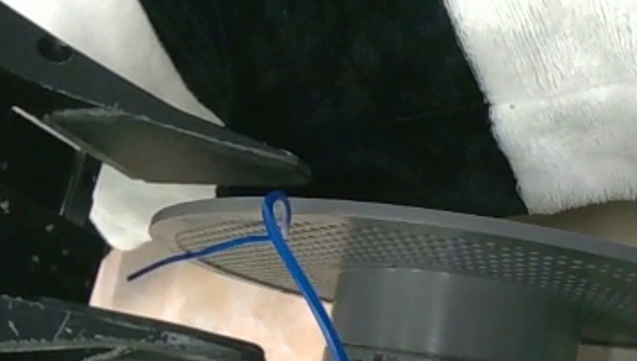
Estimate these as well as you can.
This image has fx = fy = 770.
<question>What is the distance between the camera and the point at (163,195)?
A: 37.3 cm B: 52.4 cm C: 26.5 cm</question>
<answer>A</answer>
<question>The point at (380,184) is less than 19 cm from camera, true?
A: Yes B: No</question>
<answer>B</answer>
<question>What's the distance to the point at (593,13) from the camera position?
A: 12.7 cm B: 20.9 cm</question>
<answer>B</answer>
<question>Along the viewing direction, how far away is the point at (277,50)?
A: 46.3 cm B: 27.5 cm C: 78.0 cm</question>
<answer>B</answer>
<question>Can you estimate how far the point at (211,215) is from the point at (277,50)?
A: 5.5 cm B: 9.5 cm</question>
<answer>B</answer>
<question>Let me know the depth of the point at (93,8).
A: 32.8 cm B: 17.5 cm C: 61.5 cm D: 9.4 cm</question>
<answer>A</answer>
